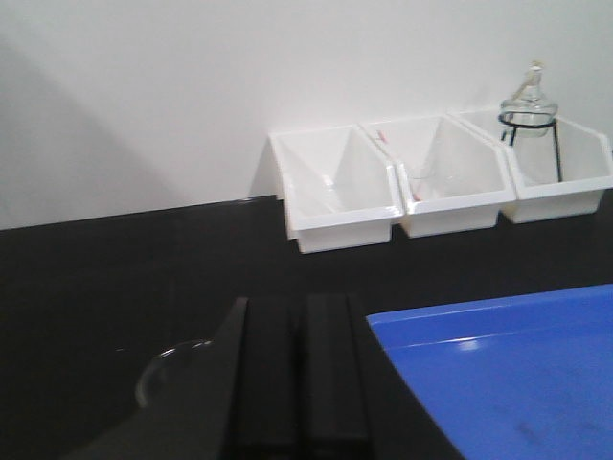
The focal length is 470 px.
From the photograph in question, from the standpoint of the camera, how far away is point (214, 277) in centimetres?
63.3

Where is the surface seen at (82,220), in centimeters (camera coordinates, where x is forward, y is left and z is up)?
(80.4, 35.0, -1.0)

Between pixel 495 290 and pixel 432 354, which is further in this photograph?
pixel 495 290

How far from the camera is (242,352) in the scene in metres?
0.090

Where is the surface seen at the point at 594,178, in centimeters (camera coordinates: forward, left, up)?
(65.1, -41.9, 5.0)

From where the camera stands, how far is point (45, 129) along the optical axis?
73.8 centimetres

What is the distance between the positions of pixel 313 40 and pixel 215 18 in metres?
0.151

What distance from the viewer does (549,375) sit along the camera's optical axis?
1.465 ft

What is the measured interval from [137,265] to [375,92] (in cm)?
46.6

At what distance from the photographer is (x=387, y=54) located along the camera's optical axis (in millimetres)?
756

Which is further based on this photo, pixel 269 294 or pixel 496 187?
pixel 496 187

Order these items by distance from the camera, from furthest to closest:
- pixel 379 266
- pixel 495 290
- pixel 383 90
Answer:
pixel 383 90 > pixel 379 266 > pixel 495 290

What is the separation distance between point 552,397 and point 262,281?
1.114 ft

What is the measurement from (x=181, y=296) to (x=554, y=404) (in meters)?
0.419

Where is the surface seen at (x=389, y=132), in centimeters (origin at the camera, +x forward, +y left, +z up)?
(80.6, -17.0, 14.1)

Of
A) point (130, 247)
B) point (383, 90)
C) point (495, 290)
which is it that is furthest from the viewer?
point (383, 90)

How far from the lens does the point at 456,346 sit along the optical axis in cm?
48.5

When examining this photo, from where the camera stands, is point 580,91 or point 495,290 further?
point 580,91

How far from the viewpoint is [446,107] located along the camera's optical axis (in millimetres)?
814

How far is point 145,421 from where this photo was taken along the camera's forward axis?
2.77 inches

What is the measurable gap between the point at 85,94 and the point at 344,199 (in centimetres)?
43.8

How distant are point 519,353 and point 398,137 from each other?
1.433 feet

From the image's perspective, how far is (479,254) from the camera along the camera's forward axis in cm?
62.8
